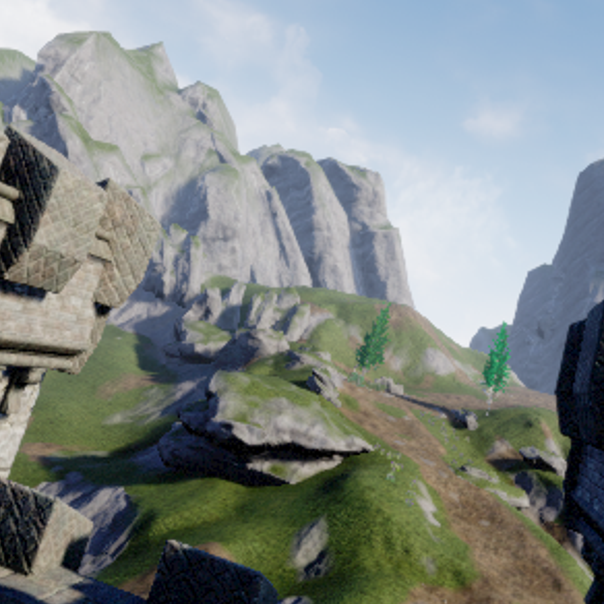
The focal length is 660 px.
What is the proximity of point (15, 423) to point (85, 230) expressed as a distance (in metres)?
3.89

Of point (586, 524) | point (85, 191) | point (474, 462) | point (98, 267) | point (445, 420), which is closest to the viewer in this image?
point (586, 524)

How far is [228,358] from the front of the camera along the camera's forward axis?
79.0 m

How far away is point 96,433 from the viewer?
69.2 m

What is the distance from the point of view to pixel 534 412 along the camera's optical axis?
73.0 metres

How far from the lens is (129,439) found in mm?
68431

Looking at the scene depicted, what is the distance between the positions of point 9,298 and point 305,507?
3752 cm

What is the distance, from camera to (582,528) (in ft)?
31.8

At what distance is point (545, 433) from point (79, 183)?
6736 cm

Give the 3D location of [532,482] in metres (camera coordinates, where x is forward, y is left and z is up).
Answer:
(60.21, -20.92, -15.88)

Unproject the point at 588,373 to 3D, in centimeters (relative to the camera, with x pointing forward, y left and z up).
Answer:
(806, -356, -85)

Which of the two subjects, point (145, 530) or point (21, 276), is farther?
point (145, 530)

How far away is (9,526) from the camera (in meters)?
9.75

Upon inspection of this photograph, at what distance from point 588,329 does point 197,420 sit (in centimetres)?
4723

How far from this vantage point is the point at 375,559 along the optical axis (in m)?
40.6

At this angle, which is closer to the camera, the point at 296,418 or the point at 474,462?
the point at 296,418

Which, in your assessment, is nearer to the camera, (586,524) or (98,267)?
(586,524)

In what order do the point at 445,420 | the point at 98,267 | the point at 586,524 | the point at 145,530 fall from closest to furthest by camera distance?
1. the point at 586,524
2. the point at 98,267
3. the point at 145,530
4. the point at 445,420

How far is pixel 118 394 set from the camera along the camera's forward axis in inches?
3049

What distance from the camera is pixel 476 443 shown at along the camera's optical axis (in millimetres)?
68431

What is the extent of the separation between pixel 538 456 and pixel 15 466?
147ft

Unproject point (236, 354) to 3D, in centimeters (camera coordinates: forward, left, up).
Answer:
(7733, 699, -548)

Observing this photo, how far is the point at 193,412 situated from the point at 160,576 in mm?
46124
